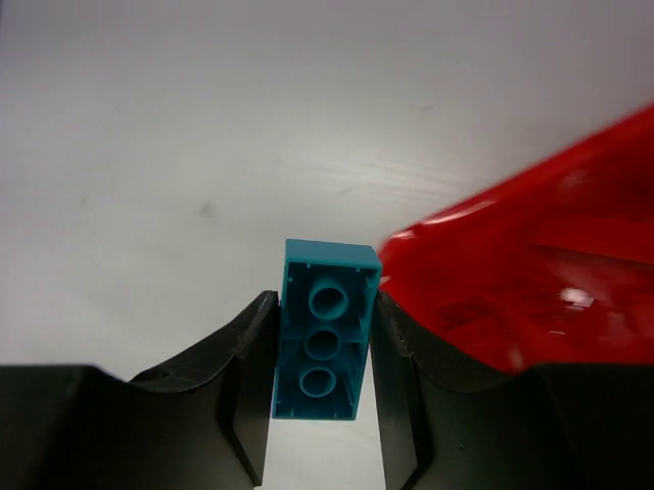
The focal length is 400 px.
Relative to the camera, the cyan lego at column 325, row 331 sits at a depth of 13.7 centimeters.
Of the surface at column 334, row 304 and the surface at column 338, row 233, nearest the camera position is the surface at column 334, row 304.
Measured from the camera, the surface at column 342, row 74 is 32.4 centimeters away.
